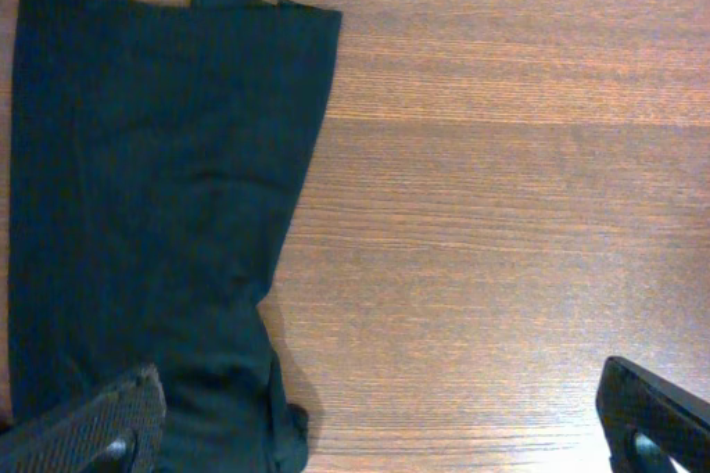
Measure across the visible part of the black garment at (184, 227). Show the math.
True span ≈ 22.3 cm
Endpoints: (12, 214), (284, 235)
Span in the image = √((284 − 12)² + (235 − 214)²) = 273 px
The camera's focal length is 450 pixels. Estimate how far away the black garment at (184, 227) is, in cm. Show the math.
Depth = focal length × true span / span in the image = 450 × 22.3 / 273 = 36.8 cm
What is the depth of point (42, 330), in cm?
35.3
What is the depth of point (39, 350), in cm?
35.1
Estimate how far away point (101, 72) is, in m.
0.365
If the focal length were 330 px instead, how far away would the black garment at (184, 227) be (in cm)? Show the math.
Depth = focal length × true span / span in the image = 330 × 22.3 / 273 = 27.0 cm
